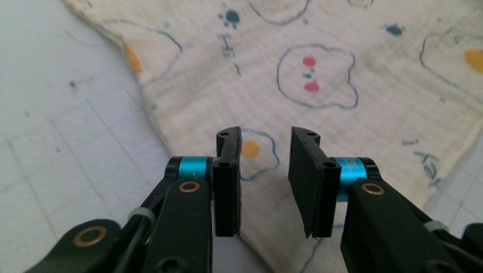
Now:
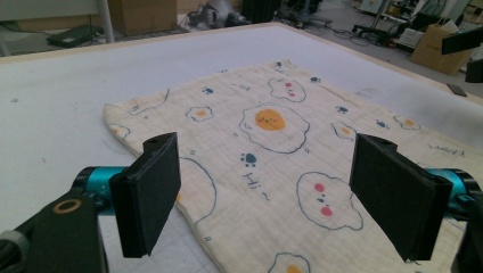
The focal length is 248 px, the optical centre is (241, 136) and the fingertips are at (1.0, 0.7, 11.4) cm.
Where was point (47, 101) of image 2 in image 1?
out of view
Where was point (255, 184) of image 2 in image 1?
[230, 52]
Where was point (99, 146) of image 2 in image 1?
[62, 38]
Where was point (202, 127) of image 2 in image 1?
out of view
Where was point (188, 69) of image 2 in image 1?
out of view
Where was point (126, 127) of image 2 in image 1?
[86, 1]
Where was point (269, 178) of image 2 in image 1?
[248, 49]
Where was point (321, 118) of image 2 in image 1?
out of view
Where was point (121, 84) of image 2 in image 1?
out of view
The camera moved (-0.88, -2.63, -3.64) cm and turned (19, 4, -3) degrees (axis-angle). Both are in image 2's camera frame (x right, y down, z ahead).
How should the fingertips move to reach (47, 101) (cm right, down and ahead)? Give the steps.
Match in image 1: out of view, so can't triangulate
Estimated depth ≈ 24.5 cm
Right of the camera ≈ -19.4 cm
Down from the camera ≈ -3.5 cm
Offset = (right, down, depth) − fingertips = (-19.4, -3.5, 24.5) − (1.0, 0.7, 11.4) = (-20.4, -4.2, 13.1) cm
If I closed now, would that point be between the fingertips? no
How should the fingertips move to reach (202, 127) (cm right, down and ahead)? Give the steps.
Match in image 1: out of view, so can't triangulate
Estimated depth ≈ 24.5 cm
Right of the camera = (x − centre x) × depth ÷ focal length = (202 − 241) × 24.5 ÷ 248 = -3.9 cm
Down from the camera = (y − centre y) × depth ÷ focal length = (127 − 136) × 24.5 ÷ 248 = -0.9 cm
Offset = (right, down, depth) − fingertips = (-3.9, -0.9, 24.5) − (1.0, 0.7, 11.4) = (-4.9, -1.6, 13.1) cm
If I closed now, would that point be between the fingertips? no
